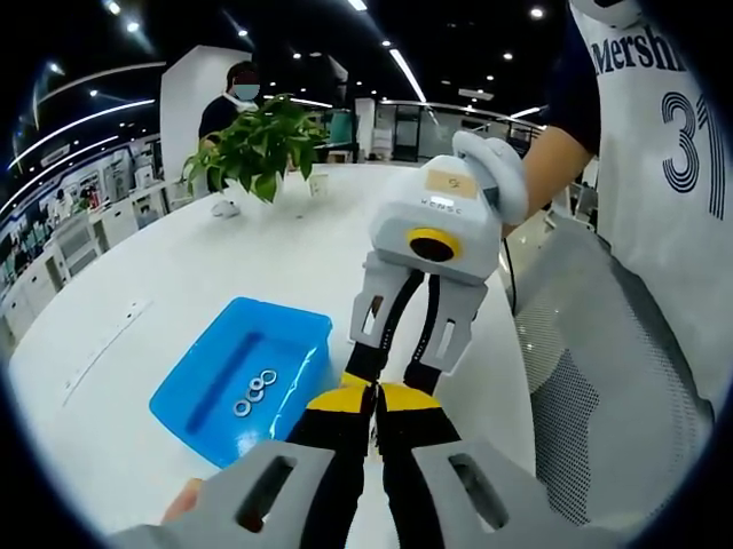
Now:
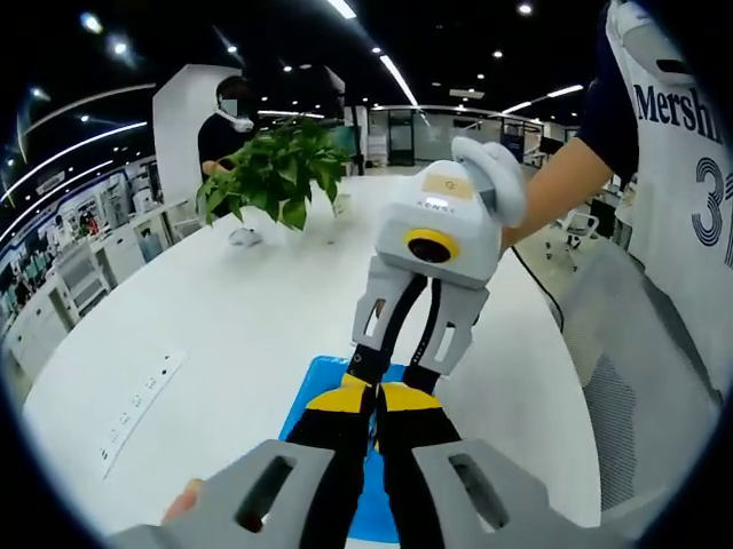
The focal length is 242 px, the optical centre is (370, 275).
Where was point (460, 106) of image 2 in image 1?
[469, 107]
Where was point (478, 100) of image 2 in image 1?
[486, 101]
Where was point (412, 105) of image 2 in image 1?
[421, 102]
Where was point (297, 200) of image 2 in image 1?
[269, 175]
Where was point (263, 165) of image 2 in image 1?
[242, 140]
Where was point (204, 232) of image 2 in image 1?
[192, 205]
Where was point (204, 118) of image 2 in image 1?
[210, 99]
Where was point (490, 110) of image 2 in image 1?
[499, 113]
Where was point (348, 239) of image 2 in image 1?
[318, 215]
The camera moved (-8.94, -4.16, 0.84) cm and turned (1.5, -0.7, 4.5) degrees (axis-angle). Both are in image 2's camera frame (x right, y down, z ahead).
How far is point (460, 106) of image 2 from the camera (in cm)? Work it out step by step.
Same point in image 1: (469, 107)
Lens distortion: too large to triangulate
Estimated depth: about 476.2 cm
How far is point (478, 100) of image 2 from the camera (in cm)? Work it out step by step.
Same point in image 1: (486, 101)
Lens distortion: too large to triangulate
Estimated depth: about 431.0 cm
